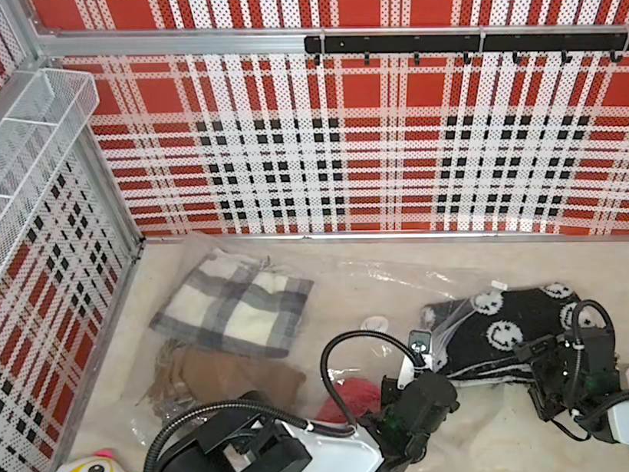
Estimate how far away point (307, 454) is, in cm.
52.3
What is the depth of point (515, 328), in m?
1.008
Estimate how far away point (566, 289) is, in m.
1.055
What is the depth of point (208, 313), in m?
1.030
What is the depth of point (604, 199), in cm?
121.3
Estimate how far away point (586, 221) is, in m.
1.257
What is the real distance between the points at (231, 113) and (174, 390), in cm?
50.9
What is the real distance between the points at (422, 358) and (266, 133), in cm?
56.7
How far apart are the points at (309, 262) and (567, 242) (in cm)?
58.1
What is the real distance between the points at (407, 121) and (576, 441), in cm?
64.4
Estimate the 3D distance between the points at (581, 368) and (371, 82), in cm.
60.1
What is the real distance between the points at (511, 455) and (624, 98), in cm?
67.1
